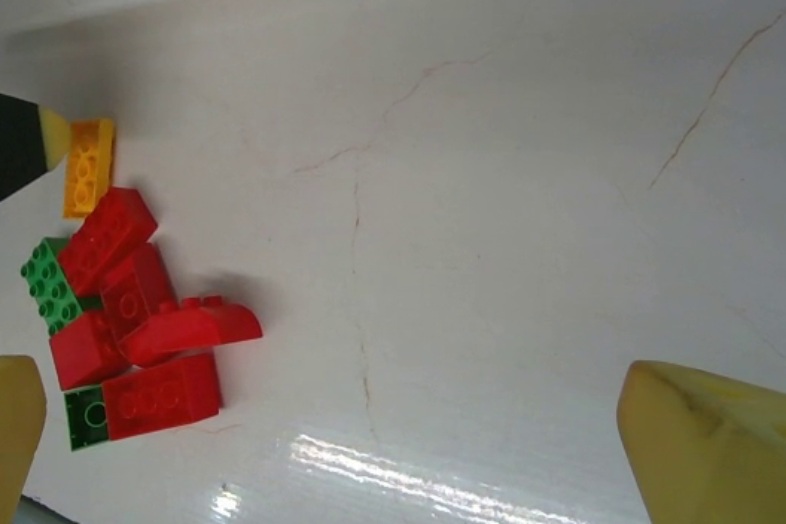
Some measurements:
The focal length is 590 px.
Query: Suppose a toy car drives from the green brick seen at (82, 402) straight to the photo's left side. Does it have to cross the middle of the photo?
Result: No
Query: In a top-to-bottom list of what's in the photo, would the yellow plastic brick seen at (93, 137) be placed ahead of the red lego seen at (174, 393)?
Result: Yes
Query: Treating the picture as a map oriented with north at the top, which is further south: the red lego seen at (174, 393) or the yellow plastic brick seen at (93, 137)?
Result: The red lego
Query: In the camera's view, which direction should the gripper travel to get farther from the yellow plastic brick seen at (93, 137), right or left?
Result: Right
